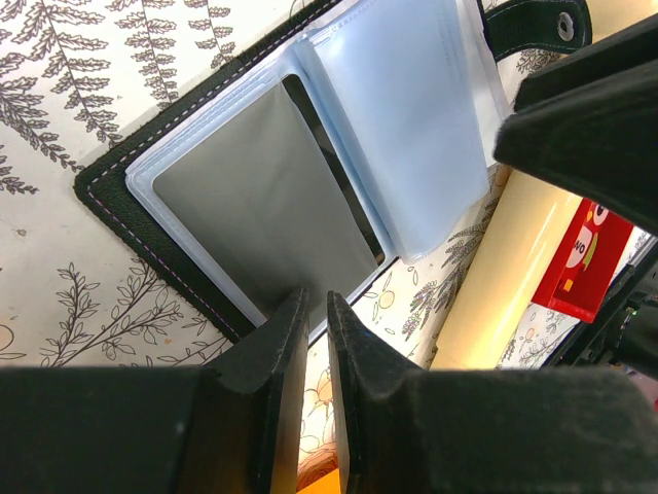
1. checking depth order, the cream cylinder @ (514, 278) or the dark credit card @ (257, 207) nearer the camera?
dark credit card
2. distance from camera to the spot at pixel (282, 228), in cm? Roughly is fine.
14
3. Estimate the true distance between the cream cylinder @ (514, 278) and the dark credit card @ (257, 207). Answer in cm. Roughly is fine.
13
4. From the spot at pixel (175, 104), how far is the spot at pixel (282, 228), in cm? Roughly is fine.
5
